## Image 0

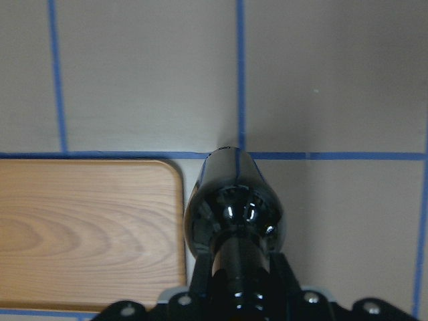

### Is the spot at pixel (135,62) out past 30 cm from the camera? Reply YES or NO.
YES

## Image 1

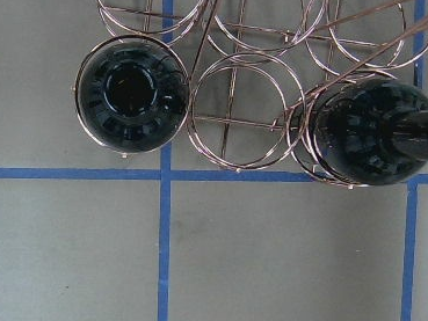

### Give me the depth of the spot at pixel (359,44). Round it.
I'd say 53 cm.

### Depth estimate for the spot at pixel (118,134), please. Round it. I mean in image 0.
The depth is 42 cm.

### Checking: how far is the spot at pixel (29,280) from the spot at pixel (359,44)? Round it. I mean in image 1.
Straight line: 38 cm.

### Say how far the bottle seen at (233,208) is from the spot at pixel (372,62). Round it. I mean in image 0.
I'd say 31 cm.

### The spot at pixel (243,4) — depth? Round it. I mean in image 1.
It's about 51 cm away.

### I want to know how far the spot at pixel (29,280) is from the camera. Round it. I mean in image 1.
About 49 cm.

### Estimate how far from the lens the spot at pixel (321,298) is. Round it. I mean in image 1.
The depth is 53 cm.

